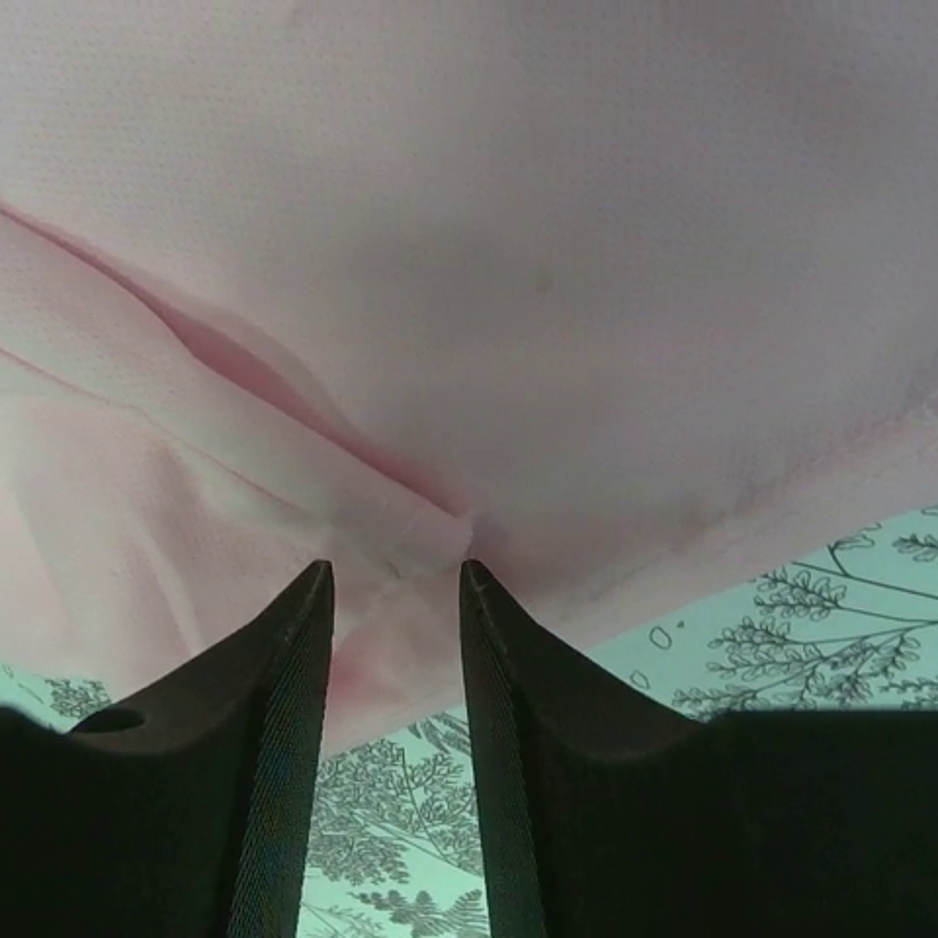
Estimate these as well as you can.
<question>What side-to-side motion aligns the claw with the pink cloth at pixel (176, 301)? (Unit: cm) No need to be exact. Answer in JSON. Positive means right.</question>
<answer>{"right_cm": -4}</answer>
